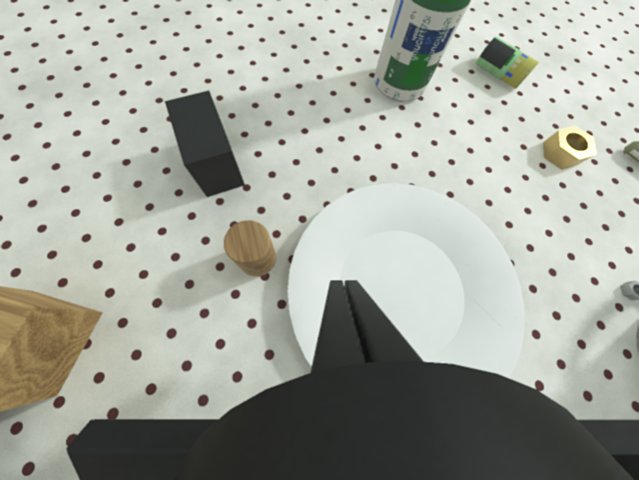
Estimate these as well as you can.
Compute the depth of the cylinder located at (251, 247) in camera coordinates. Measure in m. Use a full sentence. The estimated depth of the cylinder located at (251, 247) from the camera is 0.161 m.
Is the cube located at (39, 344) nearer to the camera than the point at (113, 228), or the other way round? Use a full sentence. Between the point at (113, 228) and the cube located at (39, 344), the one closer to the camera is the cube located at (39, 344).
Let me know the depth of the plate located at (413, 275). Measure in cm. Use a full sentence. The estimated depth of the plate located at (413, 275) from the camera is 20.1 cm.
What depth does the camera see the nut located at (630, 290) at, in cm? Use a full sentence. The camera sees the nut located at (630, 290) at a depth of 20.5 cm.
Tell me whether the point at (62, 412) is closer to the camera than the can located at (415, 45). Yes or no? yes
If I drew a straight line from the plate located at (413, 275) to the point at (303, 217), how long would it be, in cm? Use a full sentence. distance from the plate located at (413, 275) to the point at (303, 217) is roughly 9.7 cm
